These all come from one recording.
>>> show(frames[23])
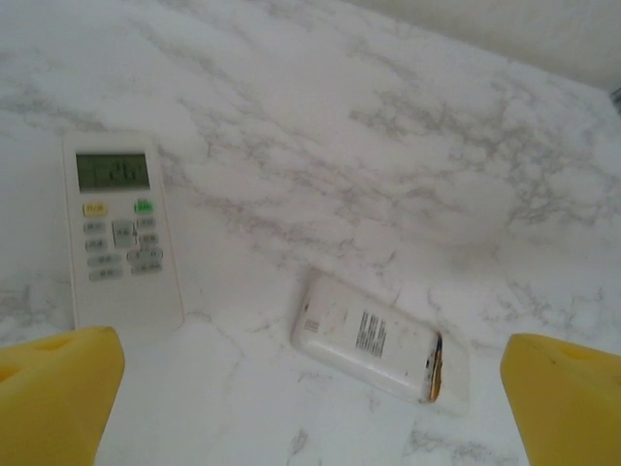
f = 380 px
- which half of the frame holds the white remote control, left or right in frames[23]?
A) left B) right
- A) left
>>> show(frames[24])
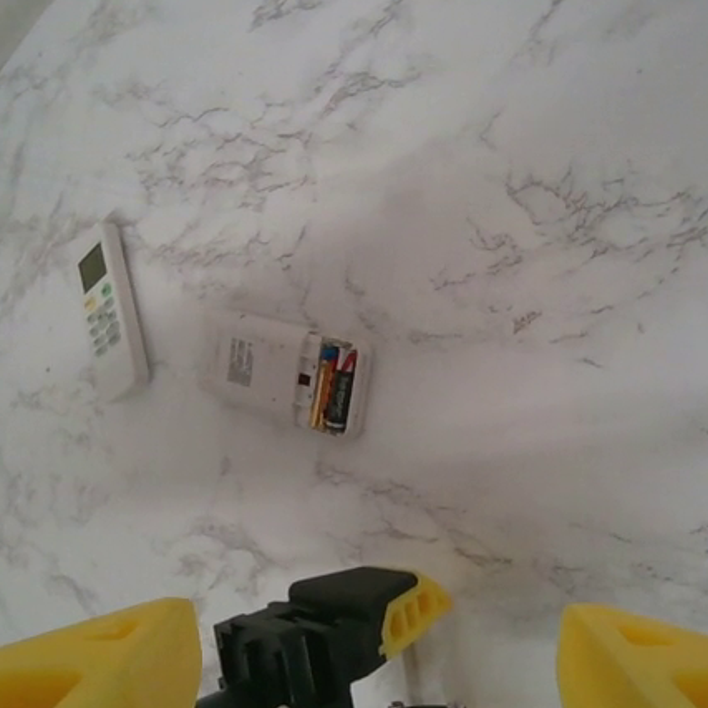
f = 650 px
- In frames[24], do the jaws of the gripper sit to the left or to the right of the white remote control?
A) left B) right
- B) right
